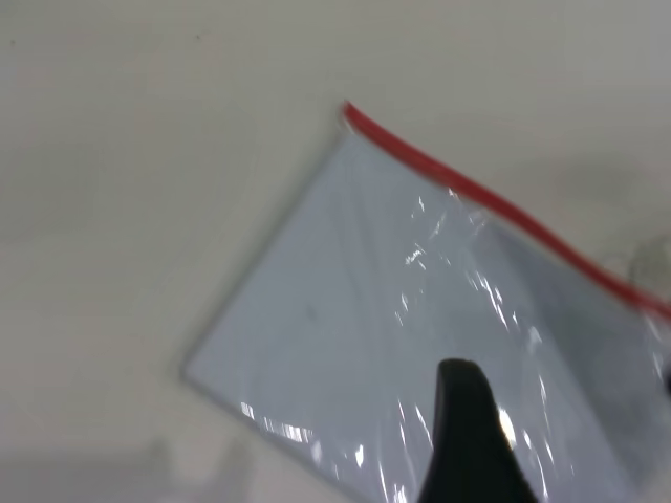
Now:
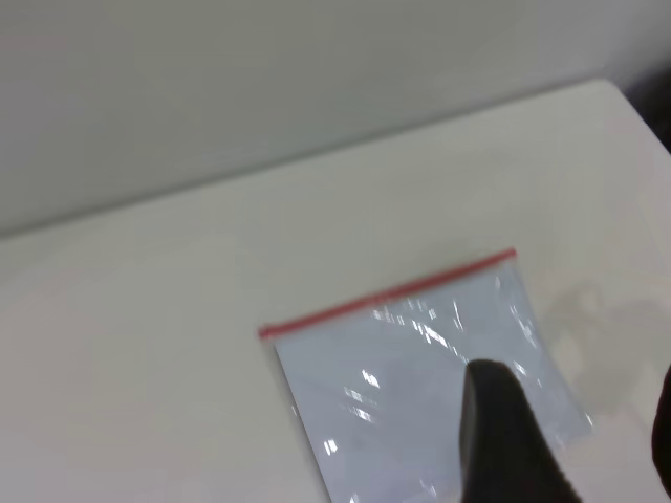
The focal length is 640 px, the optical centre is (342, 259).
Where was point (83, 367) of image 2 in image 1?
[35, 194]
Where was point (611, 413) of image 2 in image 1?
out of view
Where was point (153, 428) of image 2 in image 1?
[137, 311]
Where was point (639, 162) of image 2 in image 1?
out of view
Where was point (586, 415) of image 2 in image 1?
out of view
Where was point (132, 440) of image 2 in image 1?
[101, 324]
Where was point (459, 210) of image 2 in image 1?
[620, 82]
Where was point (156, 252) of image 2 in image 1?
[177, 42]
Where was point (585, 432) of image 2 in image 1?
out of view
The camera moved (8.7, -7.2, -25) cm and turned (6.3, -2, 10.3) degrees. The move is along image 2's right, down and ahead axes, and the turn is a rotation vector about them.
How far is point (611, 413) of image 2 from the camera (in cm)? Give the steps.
Match in image 1: out of view, so can't triangulate
Depth ~ 73.9 cm
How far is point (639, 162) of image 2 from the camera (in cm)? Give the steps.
Match in image 1: out of view, so can't triangulate
Depth ~ 93.3 cm
